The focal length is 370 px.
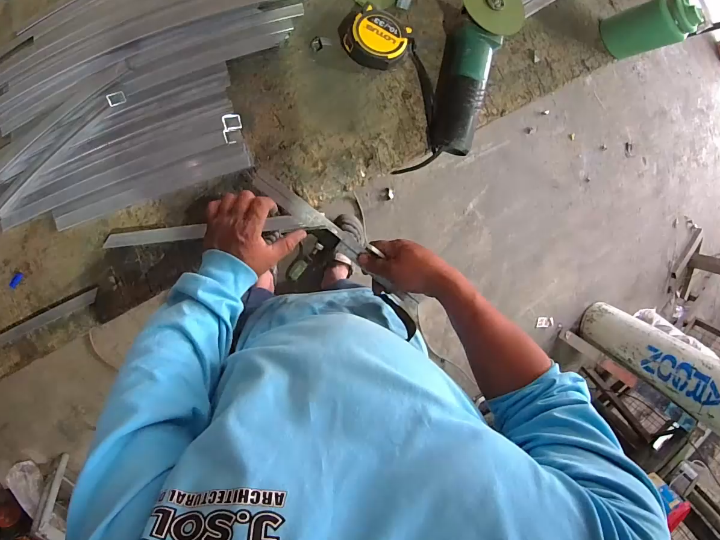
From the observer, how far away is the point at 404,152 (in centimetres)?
52.4

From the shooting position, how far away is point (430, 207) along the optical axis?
50.87 inches

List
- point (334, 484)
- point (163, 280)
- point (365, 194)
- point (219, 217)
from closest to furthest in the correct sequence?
point (334, 484)
point (219, 217)
point (163, 280)
point (365, 194)

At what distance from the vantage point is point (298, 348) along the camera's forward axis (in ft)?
1.133

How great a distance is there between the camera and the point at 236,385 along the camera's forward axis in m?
0.314

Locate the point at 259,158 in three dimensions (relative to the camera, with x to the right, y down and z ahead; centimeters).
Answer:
(-14.0, -15.7, 49.2)

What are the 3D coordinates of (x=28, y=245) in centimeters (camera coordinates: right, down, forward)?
(-56.2, -3.0, 44.6)

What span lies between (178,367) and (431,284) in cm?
31.0

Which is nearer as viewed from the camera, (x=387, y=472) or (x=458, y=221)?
(x=387, y=472)

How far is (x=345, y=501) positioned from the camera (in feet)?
0.669

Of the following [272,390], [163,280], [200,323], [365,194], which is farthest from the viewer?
[365,194]

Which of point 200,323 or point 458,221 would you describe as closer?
point 200,323

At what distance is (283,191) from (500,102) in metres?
0.375

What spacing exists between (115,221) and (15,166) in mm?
224

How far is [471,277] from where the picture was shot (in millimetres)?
1406

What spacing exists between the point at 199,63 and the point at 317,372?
439 mm

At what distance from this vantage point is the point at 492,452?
23.5 cm

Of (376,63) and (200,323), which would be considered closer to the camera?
(200,323)

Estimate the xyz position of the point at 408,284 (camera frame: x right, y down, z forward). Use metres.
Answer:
(0.063, 0.020, 0.480)

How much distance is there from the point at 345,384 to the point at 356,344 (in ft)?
0.172

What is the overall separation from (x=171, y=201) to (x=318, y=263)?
731mm

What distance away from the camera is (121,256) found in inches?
19.05

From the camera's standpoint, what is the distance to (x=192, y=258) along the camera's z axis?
0.512 metres
